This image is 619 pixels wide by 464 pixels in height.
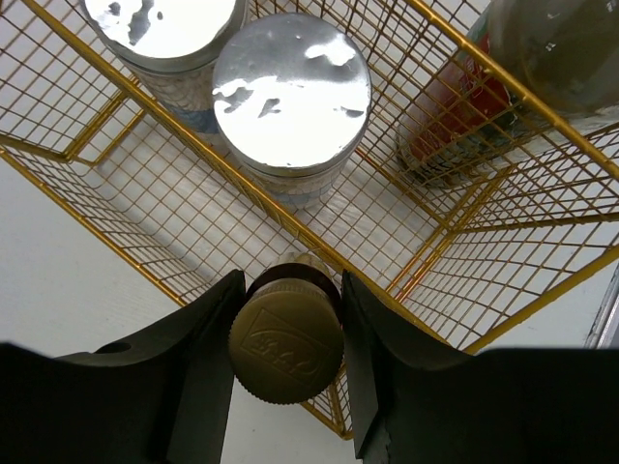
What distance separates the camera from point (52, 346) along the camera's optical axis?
1.019 feet

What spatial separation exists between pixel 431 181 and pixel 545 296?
0.14 metres

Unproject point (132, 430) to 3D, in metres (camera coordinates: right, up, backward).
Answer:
(-0.028, -0.031, -0.060)

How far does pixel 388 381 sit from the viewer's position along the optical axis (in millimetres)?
70

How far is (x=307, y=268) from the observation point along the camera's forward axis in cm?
12.9

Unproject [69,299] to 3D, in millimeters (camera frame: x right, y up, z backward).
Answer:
(-199, -51, -311)

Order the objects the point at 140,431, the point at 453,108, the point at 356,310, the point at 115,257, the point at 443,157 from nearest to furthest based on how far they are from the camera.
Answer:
the point at 140,431 < the point at 356,310 < the point at 453,108 < the point at 443,157 < the point at 115,257

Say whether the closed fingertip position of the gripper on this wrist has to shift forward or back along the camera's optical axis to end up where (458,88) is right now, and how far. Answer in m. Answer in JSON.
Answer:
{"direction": "forward", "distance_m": 0.021}

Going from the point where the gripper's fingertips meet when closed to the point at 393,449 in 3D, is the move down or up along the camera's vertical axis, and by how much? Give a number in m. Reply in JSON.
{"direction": "down", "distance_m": 0.024}

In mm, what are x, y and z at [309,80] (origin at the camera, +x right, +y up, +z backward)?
(0, 52, -126)

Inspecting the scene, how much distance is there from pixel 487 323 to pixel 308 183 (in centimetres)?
24.6

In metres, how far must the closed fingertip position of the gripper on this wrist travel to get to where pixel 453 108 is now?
0.11

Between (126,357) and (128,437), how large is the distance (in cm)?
1.3

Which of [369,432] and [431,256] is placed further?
[431,256]

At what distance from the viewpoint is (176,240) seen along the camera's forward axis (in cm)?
31.3

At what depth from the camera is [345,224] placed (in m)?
0.31

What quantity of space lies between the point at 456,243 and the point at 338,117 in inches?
8.77

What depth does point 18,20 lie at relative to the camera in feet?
1.01

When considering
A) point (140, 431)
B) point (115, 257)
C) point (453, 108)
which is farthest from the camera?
point (115, 257)

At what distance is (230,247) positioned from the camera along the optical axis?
1.029 feet

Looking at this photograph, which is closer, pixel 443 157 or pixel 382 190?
pixel 443 157

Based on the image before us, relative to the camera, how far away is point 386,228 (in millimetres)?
315

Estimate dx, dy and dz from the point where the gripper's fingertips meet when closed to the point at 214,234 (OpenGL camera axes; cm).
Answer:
(-7.3, 1.9, -16.4)

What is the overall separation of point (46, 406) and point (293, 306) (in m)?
0.06

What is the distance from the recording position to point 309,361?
0.326 feet

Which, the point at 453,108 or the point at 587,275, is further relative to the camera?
the point at 453,108

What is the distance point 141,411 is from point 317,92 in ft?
0.34
